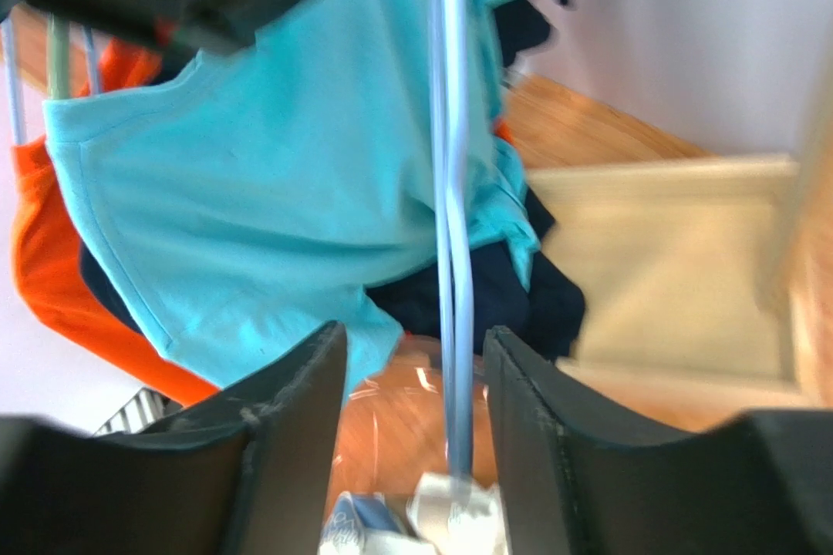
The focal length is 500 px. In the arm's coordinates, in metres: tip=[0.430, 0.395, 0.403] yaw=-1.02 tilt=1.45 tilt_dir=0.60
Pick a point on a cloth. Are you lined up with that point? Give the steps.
Cloth: pixel (247, 216)
Going straight down, the gripper lands at: (576, 498)
Gap right in the picture ~ -0.131 m
Gap up in the picture ~ 0.124 m
Picture right, in the arm's axes = (cos(yaw), sin(yaw)) = (cos(-1.02), sin(-1.02)) = (0.523, -0.852)
Picture up, in the arm's axes = (-sin(yaw), cos(yaw)) = (0.852, 0.523)
Move = gap right * picture right + gap up * picture up = -0.131 * (0.523, -0.852) + 0.124 * (0.852, 0.523) = (0.037, 0.176) m
Goal = tip + move = (0.430, 0.395) + (0.037, 0.176) = (0.467, 0.571) m
Distance to move = sqrt(0.037**2 + 0.176**2) = 0.180 m
Lined up (within 0.02 m)? 0.180 >= 0.02, so no
